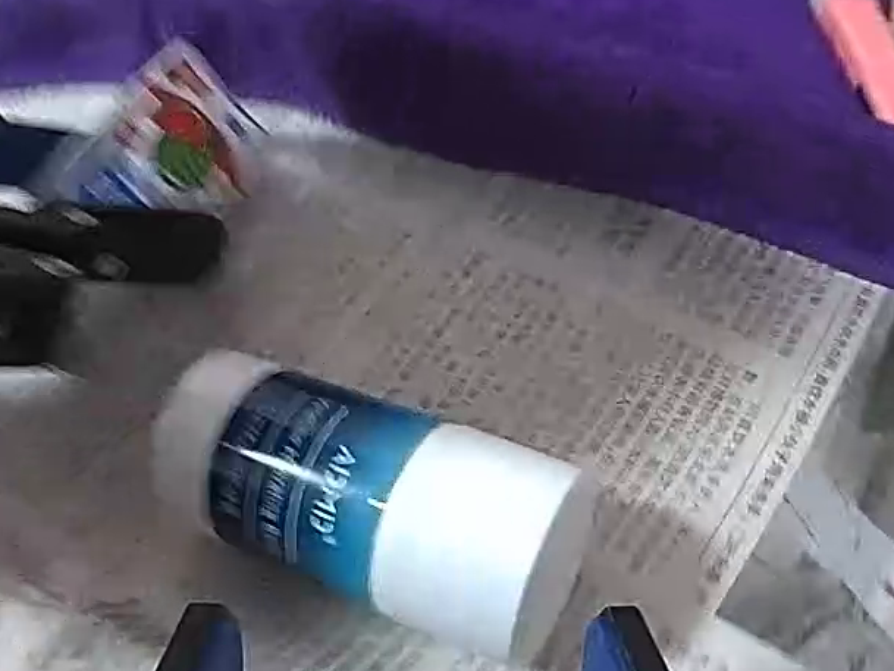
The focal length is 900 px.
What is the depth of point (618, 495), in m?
0.17
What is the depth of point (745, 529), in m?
0.16
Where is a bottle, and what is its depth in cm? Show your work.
Location: (454, 529)
Opposite edges: (333, 589), (401, 407)
Apparent span = √((401 − 333)² + (589 − 407)²) = 194 px
Actual span ≈ 3.1 cm
Distance from the camera = focal length × actual span ÷ apparent span = 900 × 3.1 ÷ 194 = 14.4 cm
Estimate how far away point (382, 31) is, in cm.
20.4
